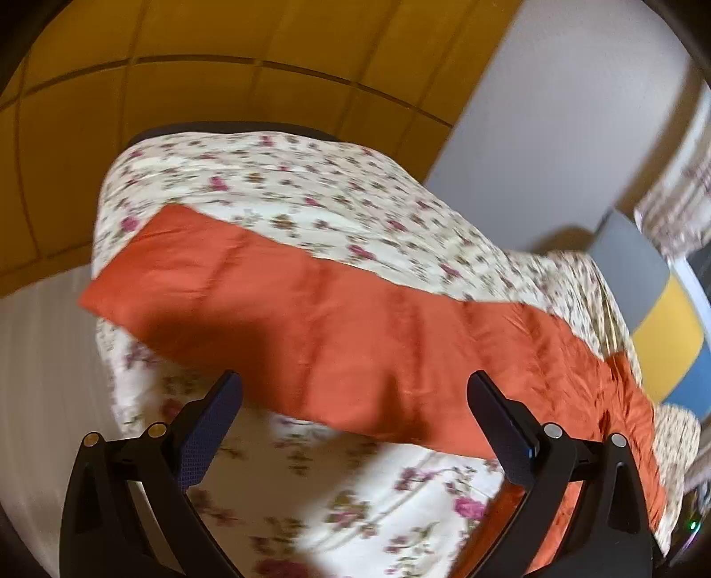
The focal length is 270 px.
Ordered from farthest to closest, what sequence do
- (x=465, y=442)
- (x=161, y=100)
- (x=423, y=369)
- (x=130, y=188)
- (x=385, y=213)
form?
(x=161, y=100), (x=385, y=213), (x=130, y=188), (x=423, y=369), (x=465, y=442)

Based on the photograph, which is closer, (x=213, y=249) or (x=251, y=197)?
(x=213, y=249)

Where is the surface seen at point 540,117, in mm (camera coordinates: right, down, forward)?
(924, -905, 912)

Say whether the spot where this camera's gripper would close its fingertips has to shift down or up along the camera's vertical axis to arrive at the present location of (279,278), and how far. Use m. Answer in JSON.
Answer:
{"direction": "up", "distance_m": 0.048}

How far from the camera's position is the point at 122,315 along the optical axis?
0.129 meters

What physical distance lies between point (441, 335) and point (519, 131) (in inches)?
56.57

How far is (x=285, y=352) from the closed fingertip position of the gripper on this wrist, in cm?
4.5

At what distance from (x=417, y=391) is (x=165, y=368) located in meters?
0.155

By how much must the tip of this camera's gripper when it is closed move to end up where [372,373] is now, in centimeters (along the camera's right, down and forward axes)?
(1.0, 1.0, 2.8)

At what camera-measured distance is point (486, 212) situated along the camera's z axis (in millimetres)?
1324

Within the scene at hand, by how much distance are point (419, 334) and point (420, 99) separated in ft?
4.089

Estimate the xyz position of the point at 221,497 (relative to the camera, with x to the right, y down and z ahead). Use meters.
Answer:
(-0.066, 0.099, 0.097)

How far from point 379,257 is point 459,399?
196 millimetres

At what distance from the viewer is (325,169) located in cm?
43.6

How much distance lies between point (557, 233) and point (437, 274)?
3.865 feet

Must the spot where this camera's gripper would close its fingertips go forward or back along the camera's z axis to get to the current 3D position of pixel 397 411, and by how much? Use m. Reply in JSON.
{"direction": "forward", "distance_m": 0.020}

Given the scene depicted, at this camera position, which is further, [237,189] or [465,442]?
[237,189]

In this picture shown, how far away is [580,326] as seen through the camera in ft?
1.741

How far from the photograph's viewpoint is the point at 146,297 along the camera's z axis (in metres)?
0.140

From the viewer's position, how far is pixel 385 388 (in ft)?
0.511

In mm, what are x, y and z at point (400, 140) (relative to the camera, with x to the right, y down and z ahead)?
(212, -748, 1139)

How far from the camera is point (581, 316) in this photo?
56.8 centimetres

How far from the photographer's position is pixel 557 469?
46 millimetres

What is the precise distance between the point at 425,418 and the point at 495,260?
36.0 centimetres

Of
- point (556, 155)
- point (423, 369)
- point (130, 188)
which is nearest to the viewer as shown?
point (423, 369)

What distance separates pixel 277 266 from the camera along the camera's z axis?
19.5 centimetres

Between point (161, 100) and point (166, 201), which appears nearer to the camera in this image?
point (166, 201)
